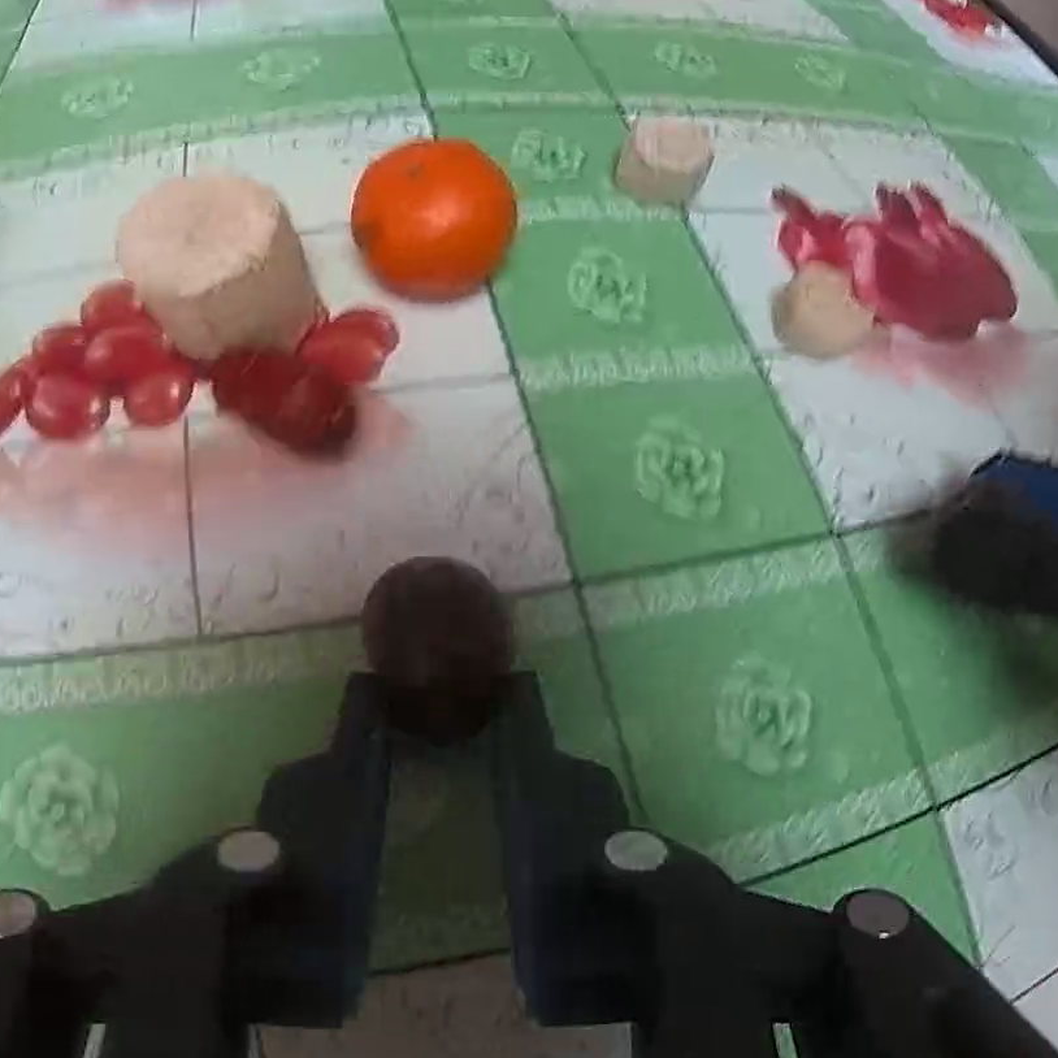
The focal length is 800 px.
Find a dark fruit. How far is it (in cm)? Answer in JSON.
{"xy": [437, 629], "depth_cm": 11.2}
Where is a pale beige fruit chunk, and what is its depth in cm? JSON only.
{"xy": [213, 254], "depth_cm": 14.0}
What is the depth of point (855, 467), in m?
0.159
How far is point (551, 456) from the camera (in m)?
0.155
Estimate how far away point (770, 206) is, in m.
0.199
